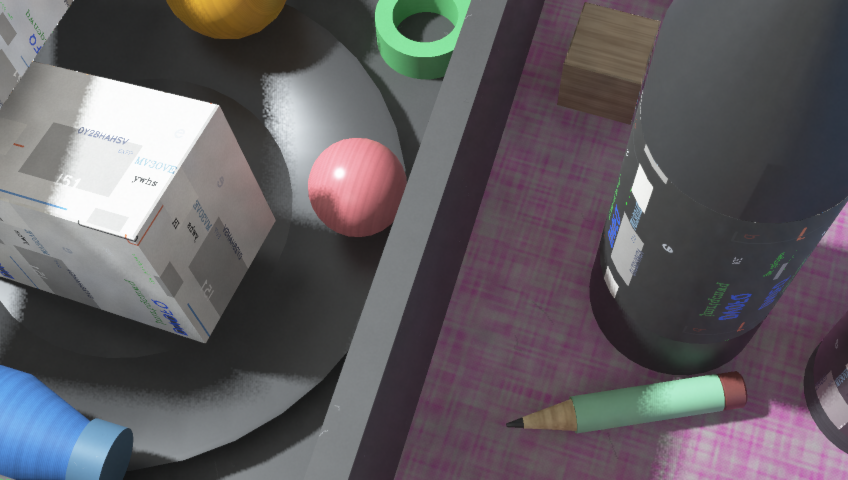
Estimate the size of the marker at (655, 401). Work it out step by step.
True size ≈ 10.0 cm
Opposite edges: (506, 425), (745, 388)
Apparent size = √((745 - 506)² + (425 - 388)²) = 242 px
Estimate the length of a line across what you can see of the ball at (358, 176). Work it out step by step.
True size ≈ 4.1 cm
Opposite edges: (340, 233), (371, 140)
Apparent size = √((371 - 340)² + (233 - 140)²) = 98 px
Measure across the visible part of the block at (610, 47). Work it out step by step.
True size ≈ 5.0 cm
Opposite edges: (592, 114), (620, 11)
Apparent size = √((620 - 592)² + (114 - 11)²) = 107 px
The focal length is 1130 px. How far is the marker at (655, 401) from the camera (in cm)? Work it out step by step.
Distance from the camera = focal length · true size / apparent size = 1130 · 10.0 / 242 = 46.7 cm
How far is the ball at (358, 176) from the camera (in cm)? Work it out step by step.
Distance from the camera = focal length · true size / apparent size = 1130 · 4.1 / 98 = 47.3 cm
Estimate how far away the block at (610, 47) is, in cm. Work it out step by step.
Distance from the camera = focal length · true size / apparent size = 1130 · 5.0 / 107 = 52.8 cm
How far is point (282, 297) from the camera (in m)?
0.495
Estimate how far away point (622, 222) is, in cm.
41.6
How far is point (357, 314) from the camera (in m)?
0.483
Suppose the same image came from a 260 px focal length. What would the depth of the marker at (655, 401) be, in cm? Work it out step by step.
Distance from the camera = focal length · true size / apparent size = 260 · 10.0 / 242 = 10.7 cm
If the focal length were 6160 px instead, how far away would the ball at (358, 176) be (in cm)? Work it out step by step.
Distance from the camera = focal length · true size / apparent size = 6160 · 4.1 / 98 = 257.7 cm
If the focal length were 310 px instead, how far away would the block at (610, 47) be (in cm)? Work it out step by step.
Distance from the camera = focal length · true size / apparent size = 310 · 5.0 / 107 = 14.5 cm
